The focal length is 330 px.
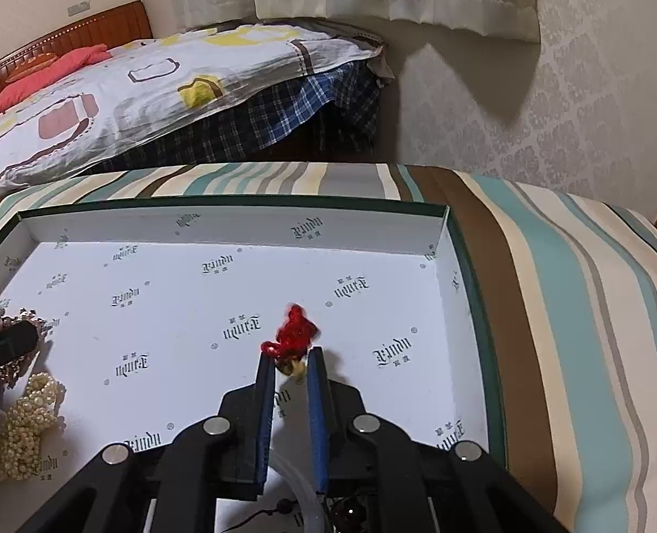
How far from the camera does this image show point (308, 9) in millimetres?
662

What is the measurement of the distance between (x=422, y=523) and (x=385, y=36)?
34.72 inches

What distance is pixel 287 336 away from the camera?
13.7cm

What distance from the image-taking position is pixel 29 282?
17.3cm

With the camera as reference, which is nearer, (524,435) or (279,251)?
(524,435)

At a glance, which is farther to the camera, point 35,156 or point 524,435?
point 35,156

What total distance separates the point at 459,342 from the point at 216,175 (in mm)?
232

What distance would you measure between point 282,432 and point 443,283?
10.8 cm

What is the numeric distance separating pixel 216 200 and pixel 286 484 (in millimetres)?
150

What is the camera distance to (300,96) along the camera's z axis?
2.067 feet

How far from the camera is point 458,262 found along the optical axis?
15.0 cm

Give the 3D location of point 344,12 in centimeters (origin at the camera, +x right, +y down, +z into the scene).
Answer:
(5.6, -57.4, 58.5)

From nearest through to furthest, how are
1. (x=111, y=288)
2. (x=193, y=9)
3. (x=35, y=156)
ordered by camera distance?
1. (x=111, y=288)
2. (x=35, y=156)
3. (x=193, y=9)

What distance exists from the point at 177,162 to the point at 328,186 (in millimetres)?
460

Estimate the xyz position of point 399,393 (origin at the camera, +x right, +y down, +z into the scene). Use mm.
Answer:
(31, 53, 132)

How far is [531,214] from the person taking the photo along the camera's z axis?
23.7cm

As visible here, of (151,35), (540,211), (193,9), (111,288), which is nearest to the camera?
(111,288)

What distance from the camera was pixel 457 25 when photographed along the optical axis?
0.45 m

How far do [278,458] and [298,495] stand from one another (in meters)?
0.02

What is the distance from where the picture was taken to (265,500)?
0.321 ft

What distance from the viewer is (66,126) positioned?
425mm

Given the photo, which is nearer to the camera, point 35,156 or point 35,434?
point 35,434

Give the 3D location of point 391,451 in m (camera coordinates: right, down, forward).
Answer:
(0.015, 0.040, 0.063)
